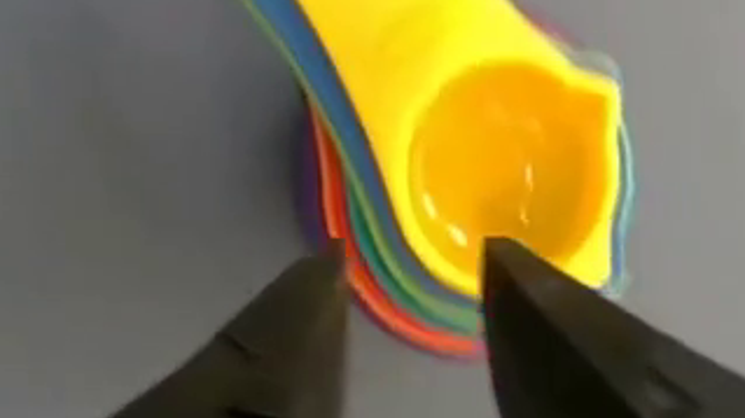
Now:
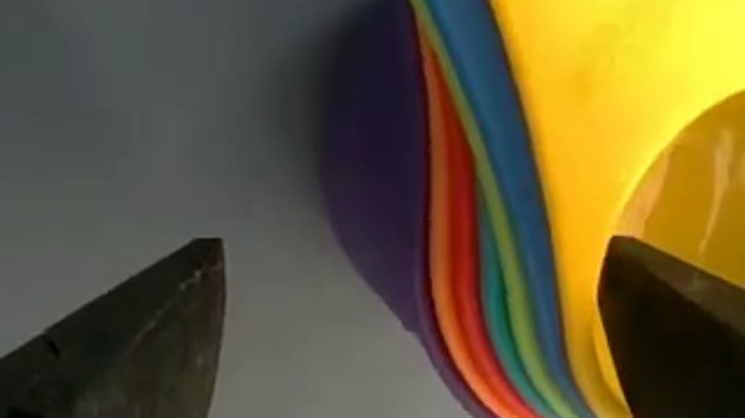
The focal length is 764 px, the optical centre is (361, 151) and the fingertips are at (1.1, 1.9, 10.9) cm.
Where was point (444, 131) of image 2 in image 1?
[318, 129]
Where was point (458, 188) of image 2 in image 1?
[329, 157]
